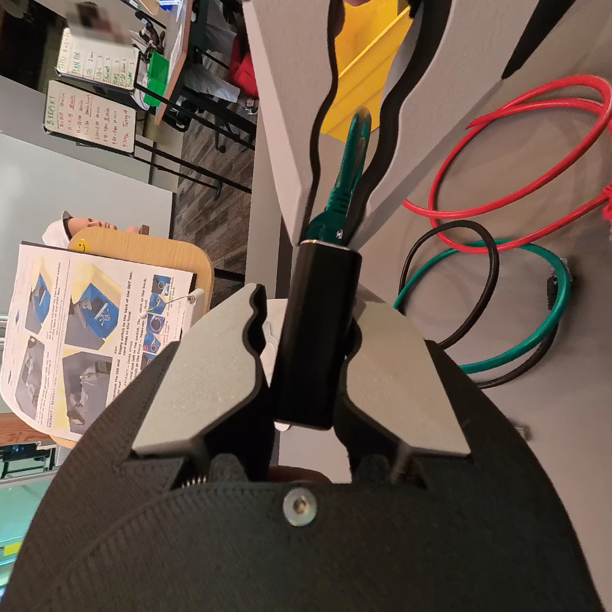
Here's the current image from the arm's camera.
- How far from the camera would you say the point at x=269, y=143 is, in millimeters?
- 88 mm
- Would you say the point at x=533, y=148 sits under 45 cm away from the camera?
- yep
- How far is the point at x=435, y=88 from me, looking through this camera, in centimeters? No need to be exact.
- 7 cm
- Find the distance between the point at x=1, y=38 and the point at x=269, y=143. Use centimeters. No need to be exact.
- 834 cm
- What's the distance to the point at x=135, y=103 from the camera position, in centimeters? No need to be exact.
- 229 cm
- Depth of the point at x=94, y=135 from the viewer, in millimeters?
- 1255 mm
